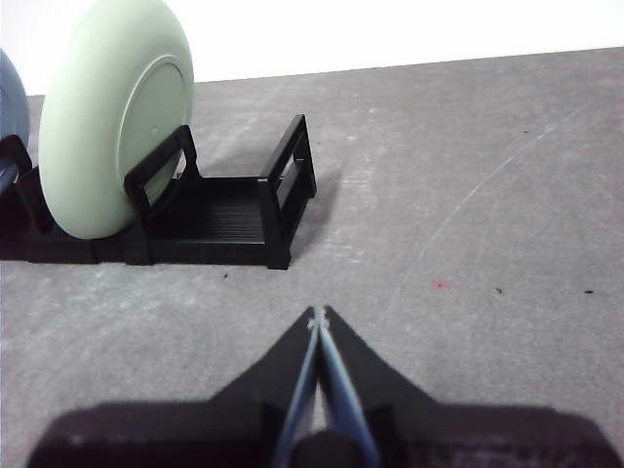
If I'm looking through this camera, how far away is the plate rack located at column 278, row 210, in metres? Approx. 0.314 m.
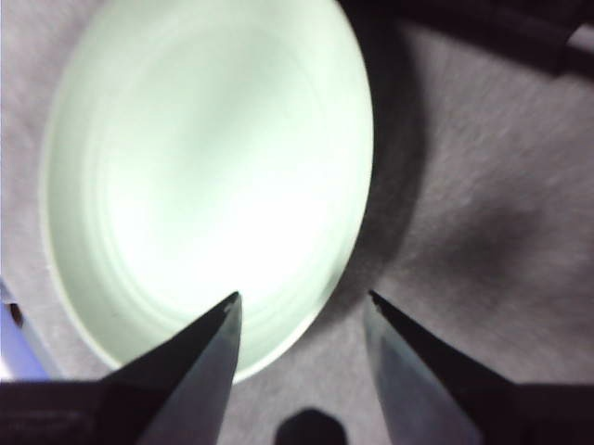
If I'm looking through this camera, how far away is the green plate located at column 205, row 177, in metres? Approx. 0.207 m.
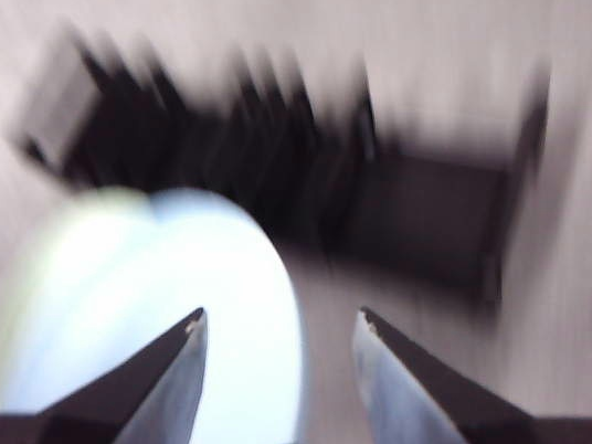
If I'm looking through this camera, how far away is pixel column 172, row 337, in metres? Approx. 0.108 m.
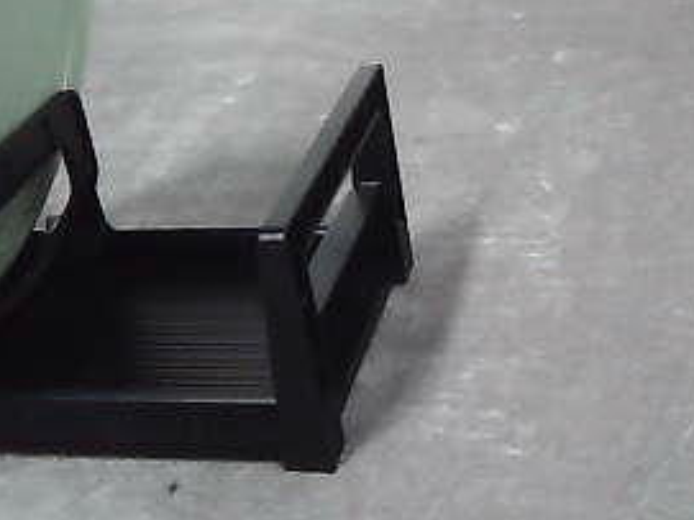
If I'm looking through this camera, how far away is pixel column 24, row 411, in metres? Approx. 0.354 m.
